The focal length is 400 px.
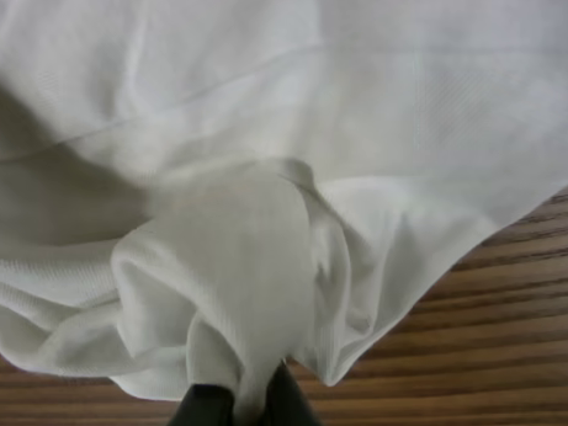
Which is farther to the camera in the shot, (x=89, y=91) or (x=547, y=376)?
(x=547, y=376)

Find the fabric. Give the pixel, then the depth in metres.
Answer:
(229, 104), 0.079 metres

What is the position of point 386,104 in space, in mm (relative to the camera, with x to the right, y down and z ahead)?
(19, -20, 76)

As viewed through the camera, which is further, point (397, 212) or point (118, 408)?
point (118, 408)

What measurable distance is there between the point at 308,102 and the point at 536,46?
39 millimetres

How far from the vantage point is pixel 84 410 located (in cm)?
14.2

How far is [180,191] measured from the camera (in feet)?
0.292

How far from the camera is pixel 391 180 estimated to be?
0.270ft

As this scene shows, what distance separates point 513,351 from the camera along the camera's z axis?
0.351 ft

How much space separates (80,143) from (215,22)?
4.0cm

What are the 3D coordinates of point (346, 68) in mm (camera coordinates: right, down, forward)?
(11, -27, 74)

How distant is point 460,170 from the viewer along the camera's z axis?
0.080m

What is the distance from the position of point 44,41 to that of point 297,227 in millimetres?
63

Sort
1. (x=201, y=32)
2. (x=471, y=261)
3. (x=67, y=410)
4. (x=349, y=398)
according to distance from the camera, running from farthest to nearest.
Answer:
(x=67, y=410) → (x=349, y=398) → (x=471, y=261) → (x=201, y=32)

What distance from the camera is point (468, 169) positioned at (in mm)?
80

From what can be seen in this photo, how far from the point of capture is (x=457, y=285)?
9.9 cm

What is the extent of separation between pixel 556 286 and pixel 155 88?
9.9 cm

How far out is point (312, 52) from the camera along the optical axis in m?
0.073
